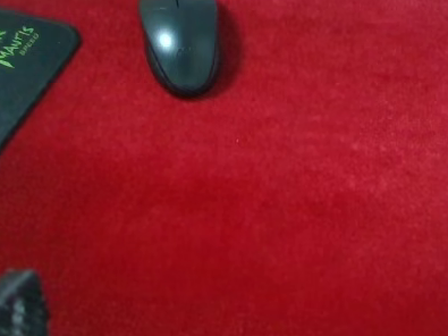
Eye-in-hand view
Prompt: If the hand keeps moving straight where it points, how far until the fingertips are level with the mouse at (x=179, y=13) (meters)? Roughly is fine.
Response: 0.39 m

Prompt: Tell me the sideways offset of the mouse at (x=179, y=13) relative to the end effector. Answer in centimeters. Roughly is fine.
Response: Left by 7 cm

